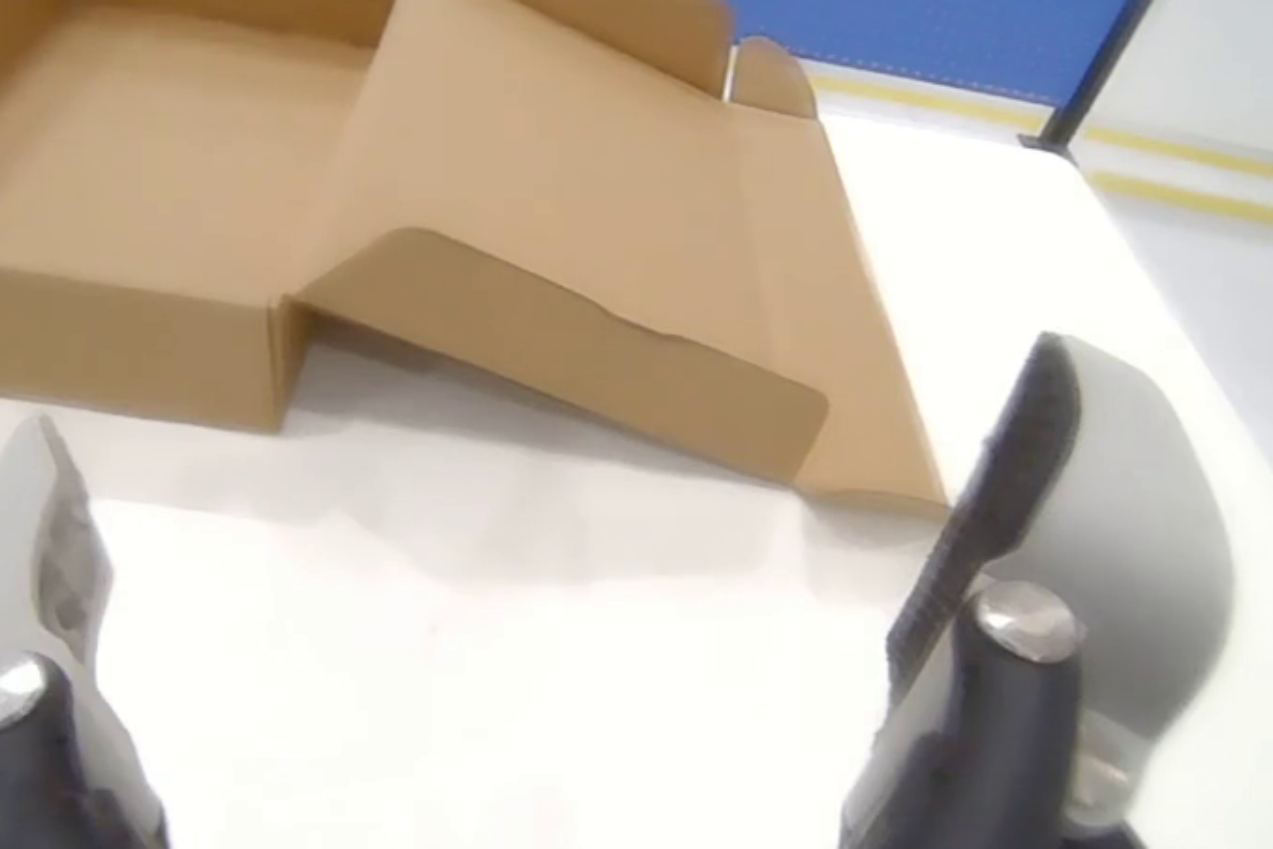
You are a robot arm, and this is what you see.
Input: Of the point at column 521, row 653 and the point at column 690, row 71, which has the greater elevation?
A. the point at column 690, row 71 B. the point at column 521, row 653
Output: A. the point at column 690, row 71
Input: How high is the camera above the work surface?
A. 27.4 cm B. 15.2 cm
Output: A. 27.4 cm
